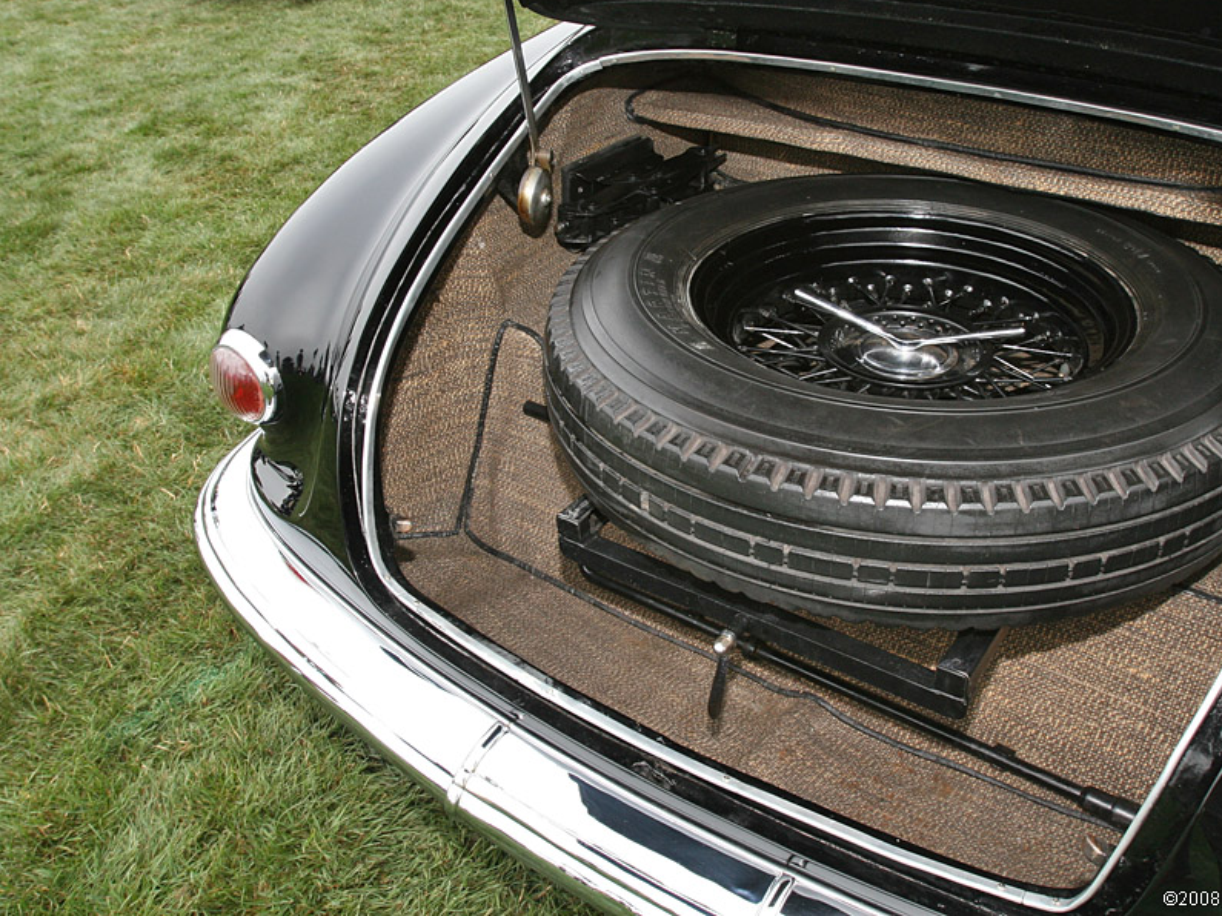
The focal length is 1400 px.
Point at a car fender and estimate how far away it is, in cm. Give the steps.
Position in the image: (358, 266)
Opposite edges: (254, 478), (561, 25)
Size in pixels = sqrt((561 - 254)^2 + (478 - 25)^2) = 547 px
Actual size: about 57.9 cm
Distance from the camera = focal length * actual size / size in pixels = 1400 * 57.9 / 547 = 148.2 cm
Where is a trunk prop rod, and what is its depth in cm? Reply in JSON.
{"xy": [540, 155], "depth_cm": 163.6}
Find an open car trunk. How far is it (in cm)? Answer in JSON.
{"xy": [1039, 669], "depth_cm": 145.9}
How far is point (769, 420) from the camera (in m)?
1.184
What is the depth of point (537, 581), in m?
1.559
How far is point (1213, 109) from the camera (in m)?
1.376
